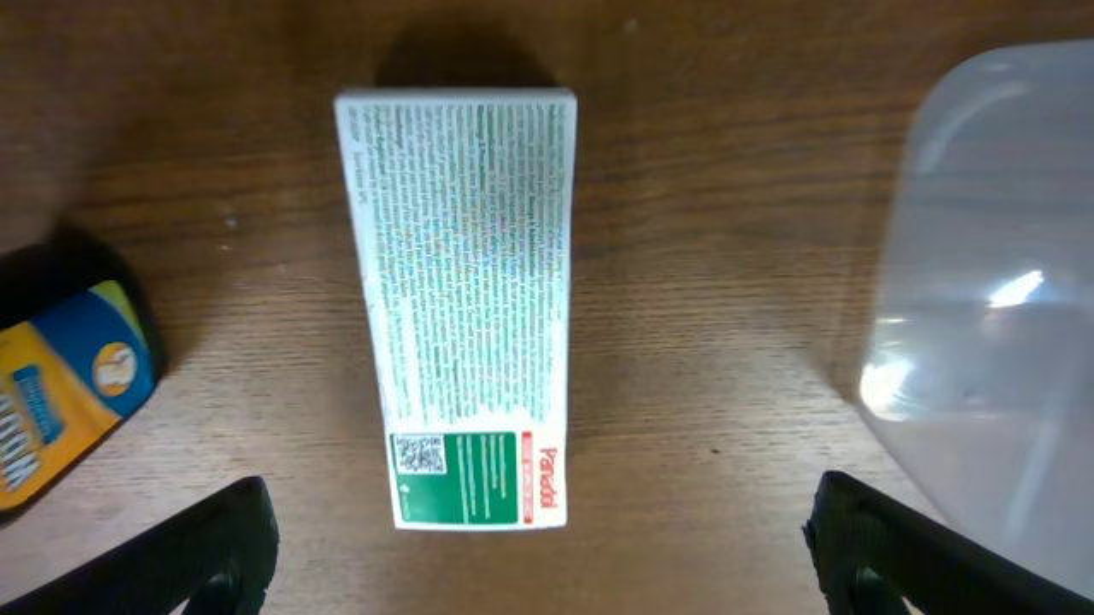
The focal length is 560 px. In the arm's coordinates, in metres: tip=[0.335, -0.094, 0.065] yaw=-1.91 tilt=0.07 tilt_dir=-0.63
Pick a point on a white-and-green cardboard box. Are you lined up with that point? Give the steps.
White-and-green cardboard box: at (465, 308)
Where the gripper would land: (541, 366)
Offset right in the picture ~ -0.018 m
Offset up in the picture ~ 0.016 m
Picture right, in the arm's axes = (cos(yaw), sin(yaw)) = (cos(-1.91), sin(-1.91)) = (-0.333, -0.943)
Picture up, in the arm's axes = (-sin(yaw), cos(yaw)) = (0.943, -0.333)
Move = offset right * picture right + offset up * picture up = -0.018 * (-0.333, -0.943) + 0.016 * (0.943, -0.333) = (0.021, 0.012) m
Goal = tip + move = (0.335, -0.094) + (0.021, 0.012) = (0.356, -0.082) m
Distance to move = sqrt(0.021**2 + 0.012**2) = 0.024 m
Lined up (within 0.02 m)? 0.024 >= 0.02, so no
